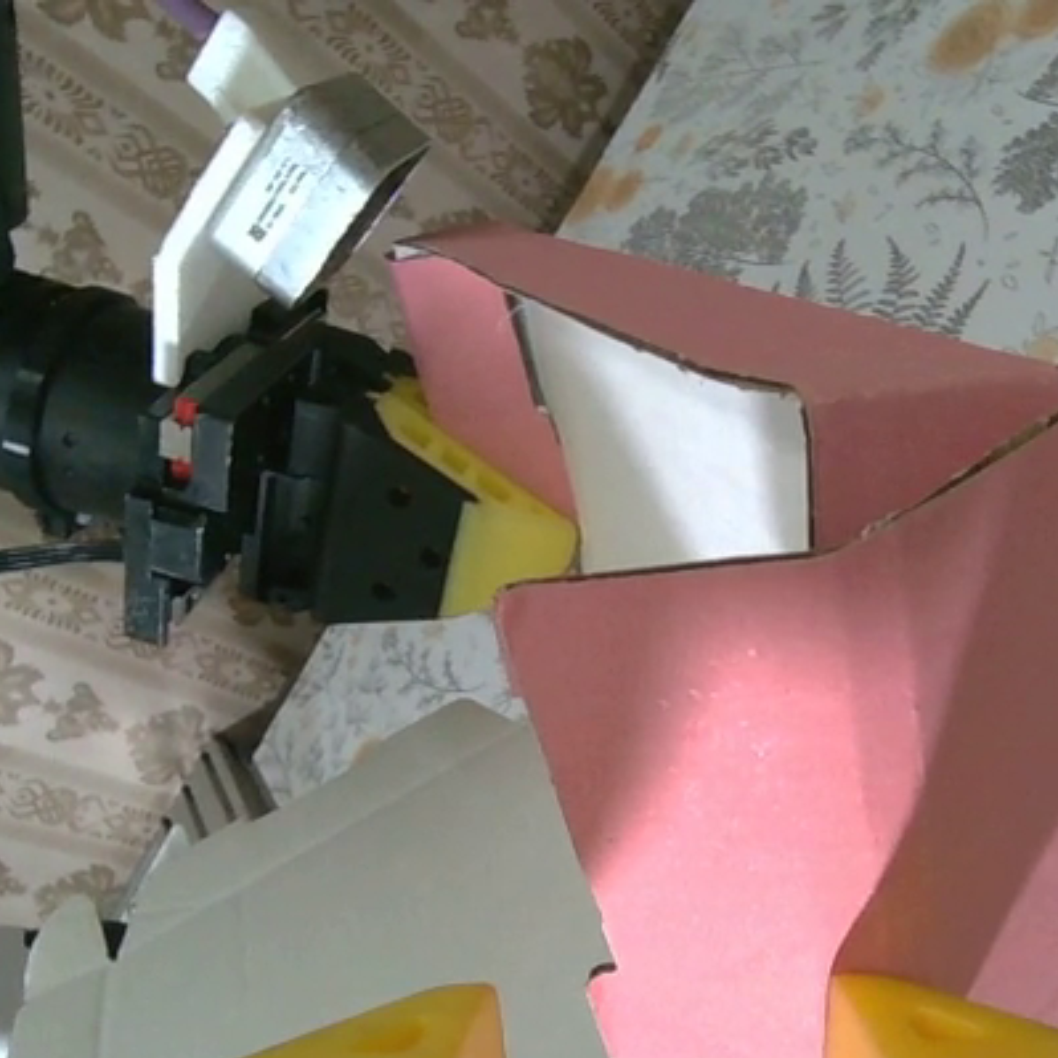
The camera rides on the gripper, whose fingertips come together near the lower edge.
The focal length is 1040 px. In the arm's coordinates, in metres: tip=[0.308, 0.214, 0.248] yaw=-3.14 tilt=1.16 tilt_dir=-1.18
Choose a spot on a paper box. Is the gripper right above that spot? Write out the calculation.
Paper box: at (807, 682)
Spot straight below the gripper: (724, 1043)
Error right in the picture ≈ 0.028 m
Error up in the picture ≈ 0.018 m
Picture right, in the arm's axes = (cos(yaw), sin(yaw)) = (cos(-3.14), sin(-3.14)) = (-1.000, -0.002)
Picture up, in the arm's axes = (-sin(yaw), cos(yaw)) = (0.002, -1.000)
Move = error right × picture right + error up × picture up = 0.028 × (-1.000, -0.002) + 0.018 × (0.002, -1.000) = (-0.028, -0.018) m
New position = tip + move = (0.308, 0.214) + (-0.028, -0.018) = (0.280, 0.196) m
Length of the move = √((-0.028)² + (-0.018)²) = 0.033 m
Lined up (within 0.02 m)? 0.033 ≥ 0.02, so no
